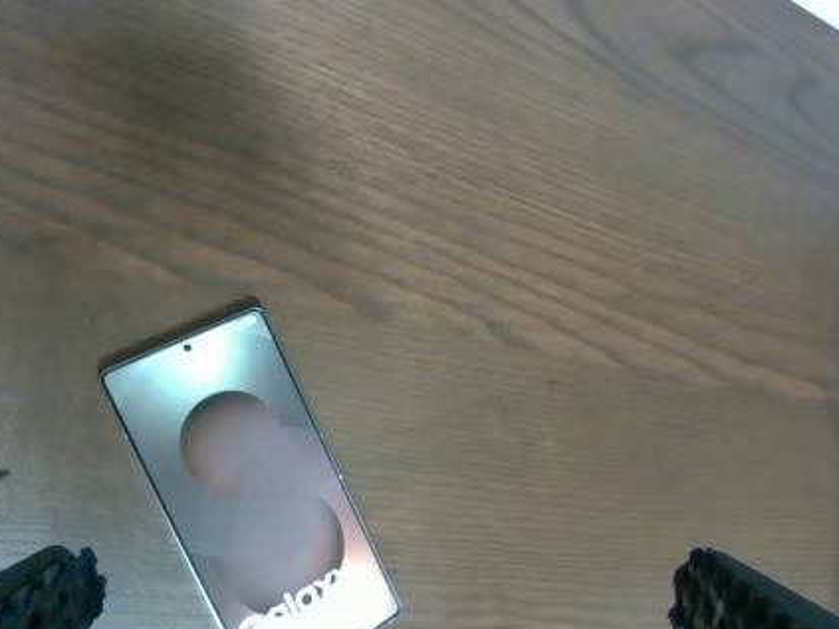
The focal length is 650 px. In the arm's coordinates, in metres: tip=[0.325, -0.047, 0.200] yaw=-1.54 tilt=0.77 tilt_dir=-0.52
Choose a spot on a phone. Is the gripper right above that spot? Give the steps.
Phone: at (270, 534)
Spot straight below the gripper: (165, 510)
Gap right in the picture ~ 0.049 m
Gap up in the picture ~ -0.013 m
Picture right, in the arm's axes = (cos(yaw), sin(yaw)) = (cos(-1.54), sin(-1.54)) = (0.031, -1.000)
Picture up, in the arm's axes = (-sin(yaw), cos(yaw)) = (1.000, 0.031)
Move = gap right * picture right + gap up * picture up = 0.049 * (0.031, -1.000) + (-0.013) * (1.000, 0.031) = (-0.011, -0.049) m
Goal = tip + move = (0.325, -0.047) + (-0.011, -0.049) = (0.314, -0.096) m
Length of the move = sqrt((-0.011)**2 + (-0.049)**2) = 0.050 m
Lined up (within 0.02 m)? 0.050 >= 0.02, so no
